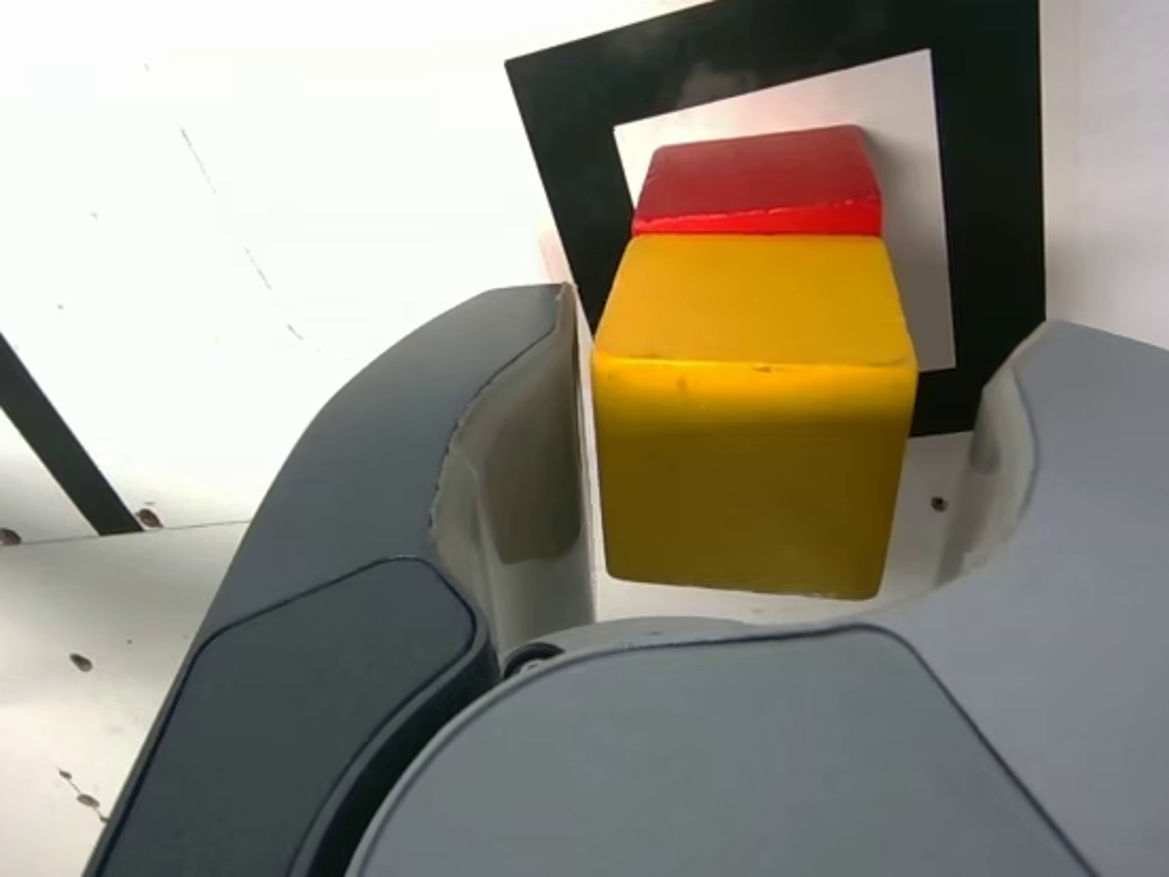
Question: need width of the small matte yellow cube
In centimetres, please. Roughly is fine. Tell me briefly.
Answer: Roughly 4 cm.

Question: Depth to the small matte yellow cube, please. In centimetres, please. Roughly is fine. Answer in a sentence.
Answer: The camera is 10 cm from the small matte yellow cube.

